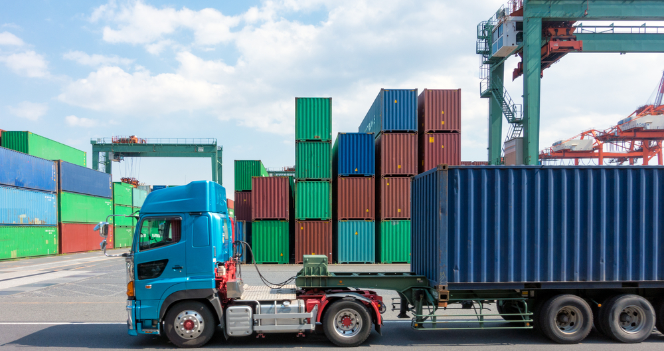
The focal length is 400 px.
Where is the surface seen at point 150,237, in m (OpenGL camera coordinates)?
(-3.18, -1.09, -6.98)

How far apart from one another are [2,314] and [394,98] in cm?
1799

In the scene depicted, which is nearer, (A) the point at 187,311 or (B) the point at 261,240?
(A) the point at 187,311

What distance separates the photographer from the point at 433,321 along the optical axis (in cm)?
712

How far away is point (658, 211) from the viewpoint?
708 centimetres

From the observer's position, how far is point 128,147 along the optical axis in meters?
43.2

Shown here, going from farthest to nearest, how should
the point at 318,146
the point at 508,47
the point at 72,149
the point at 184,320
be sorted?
the point at 72,149
the point at 508,47
the point at 318,146
the point at 184,320

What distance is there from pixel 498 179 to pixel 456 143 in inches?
591

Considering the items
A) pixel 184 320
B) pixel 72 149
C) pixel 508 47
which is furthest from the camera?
pixel 72 149

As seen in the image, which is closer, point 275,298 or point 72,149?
point 275,298

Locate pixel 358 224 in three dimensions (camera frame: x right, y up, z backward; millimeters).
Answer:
(1450, -2631, -21500)

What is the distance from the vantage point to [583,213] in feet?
23.1

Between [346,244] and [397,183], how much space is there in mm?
4248

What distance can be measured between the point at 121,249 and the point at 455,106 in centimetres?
3678

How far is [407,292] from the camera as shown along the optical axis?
24.9 ft

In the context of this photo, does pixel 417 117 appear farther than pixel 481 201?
Yes

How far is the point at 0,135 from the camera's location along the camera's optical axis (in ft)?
105

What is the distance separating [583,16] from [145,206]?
28.9 meters

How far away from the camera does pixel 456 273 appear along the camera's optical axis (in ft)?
22.7

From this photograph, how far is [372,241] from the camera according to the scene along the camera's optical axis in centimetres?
2145

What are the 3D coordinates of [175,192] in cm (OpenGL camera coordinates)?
(-279, -30, -712)

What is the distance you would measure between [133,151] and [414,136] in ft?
110

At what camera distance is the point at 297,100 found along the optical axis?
70.7 ft
